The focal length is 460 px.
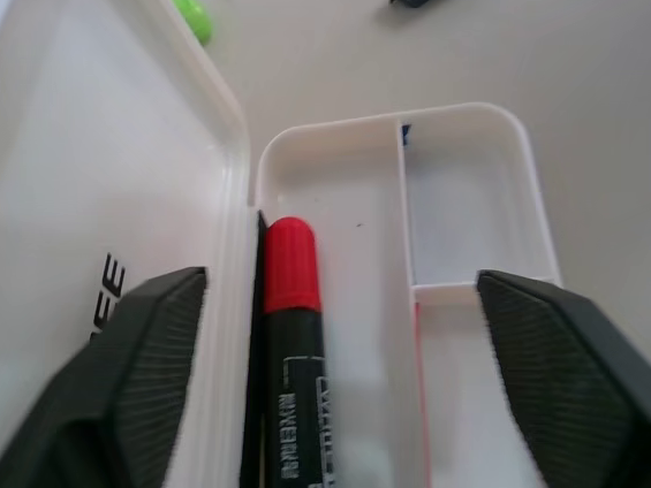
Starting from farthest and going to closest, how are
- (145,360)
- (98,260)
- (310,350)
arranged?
(310,350), (98,260), (145,360)

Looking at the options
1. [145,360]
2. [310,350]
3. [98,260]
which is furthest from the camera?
[310,350]

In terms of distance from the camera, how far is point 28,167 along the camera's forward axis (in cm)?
8.6

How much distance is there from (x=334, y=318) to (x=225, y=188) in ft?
0.198

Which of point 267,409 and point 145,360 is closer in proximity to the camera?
point 145,360

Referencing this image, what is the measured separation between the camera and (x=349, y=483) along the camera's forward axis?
0.135 metres

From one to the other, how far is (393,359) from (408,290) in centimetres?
2.3

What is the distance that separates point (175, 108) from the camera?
141 millimetres

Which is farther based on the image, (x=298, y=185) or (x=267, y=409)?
(x=298, y=185)

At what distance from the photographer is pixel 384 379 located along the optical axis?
145mm

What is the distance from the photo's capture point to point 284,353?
0.139 meters

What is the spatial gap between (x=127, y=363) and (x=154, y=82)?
3.86 inches

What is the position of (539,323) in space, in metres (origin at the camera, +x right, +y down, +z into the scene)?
(0.036, 0.014, 0.077)

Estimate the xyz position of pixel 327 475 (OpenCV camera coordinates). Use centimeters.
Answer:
(0.1, 6.5, 12.5)

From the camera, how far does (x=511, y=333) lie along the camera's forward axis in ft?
0.285

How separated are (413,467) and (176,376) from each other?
8.4 centimetres

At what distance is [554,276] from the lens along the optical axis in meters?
0.134

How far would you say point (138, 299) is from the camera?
0.248ft

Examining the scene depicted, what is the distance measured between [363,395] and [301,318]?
0.032 metres

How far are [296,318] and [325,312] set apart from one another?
20 mm

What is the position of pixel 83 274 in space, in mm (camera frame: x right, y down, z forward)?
(-52, 7, 96)

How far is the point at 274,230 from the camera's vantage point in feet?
0.535
